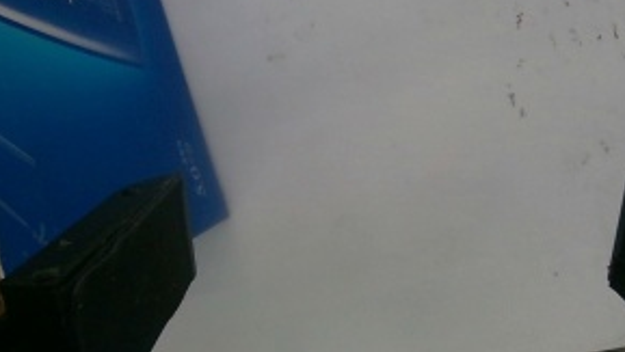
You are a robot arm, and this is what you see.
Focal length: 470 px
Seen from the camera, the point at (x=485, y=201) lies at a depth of 27.1 cm.
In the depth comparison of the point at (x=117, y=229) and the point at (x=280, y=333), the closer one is the point at (x=117, y=229).
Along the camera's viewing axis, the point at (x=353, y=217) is 28.7 cm out.
